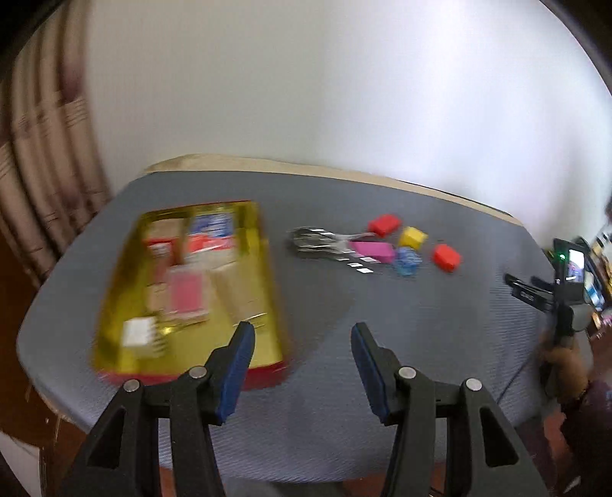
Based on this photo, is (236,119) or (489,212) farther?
(489,212)

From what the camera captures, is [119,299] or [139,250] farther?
[139,250]

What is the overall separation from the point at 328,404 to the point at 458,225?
18.02 inches

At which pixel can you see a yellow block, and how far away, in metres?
(413, 237), 0.320 metres

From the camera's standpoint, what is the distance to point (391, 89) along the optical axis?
38.8cm

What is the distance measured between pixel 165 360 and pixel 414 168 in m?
0.644

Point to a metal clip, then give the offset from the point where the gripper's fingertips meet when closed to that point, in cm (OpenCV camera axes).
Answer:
[321, 243], offset (2.6, -6.2, 17.9)

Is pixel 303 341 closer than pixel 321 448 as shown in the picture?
No

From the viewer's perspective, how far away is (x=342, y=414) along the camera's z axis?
17.3 cm

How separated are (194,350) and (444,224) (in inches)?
19.24

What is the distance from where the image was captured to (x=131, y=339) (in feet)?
0.533

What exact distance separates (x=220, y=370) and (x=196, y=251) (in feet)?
0.667

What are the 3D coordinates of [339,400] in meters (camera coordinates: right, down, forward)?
(0.033, 0.122, 0.183)

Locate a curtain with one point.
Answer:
(34,153)

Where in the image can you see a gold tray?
(115, 306)

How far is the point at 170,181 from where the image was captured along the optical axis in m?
0.443

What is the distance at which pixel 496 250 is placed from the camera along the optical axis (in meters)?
0.389

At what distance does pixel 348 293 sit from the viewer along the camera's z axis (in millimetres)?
273

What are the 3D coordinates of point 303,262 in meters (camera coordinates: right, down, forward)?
(0.002, -0.002, 0.303)

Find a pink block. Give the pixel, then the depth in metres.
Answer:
[373,250], 0.311 metres

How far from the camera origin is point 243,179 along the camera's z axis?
1.498 ft

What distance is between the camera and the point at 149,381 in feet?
0.439
